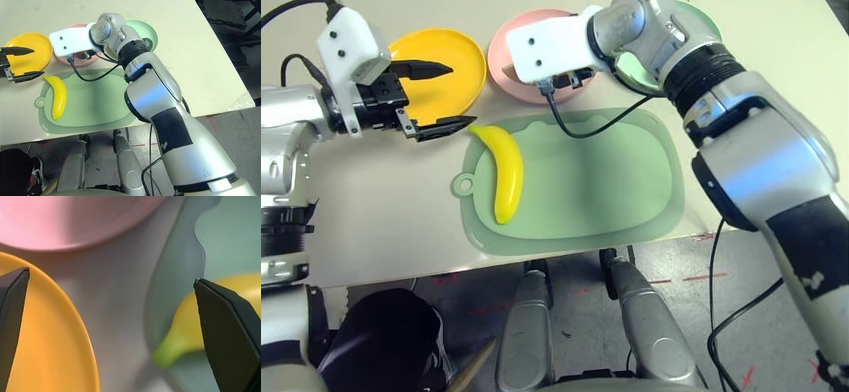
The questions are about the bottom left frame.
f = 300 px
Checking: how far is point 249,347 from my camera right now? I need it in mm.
91
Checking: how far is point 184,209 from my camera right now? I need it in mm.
229
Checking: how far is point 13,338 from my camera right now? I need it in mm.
101
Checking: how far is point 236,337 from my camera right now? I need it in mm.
98
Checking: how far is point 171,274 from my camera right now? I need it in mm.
213
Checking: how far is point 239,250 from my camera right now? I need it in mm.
214
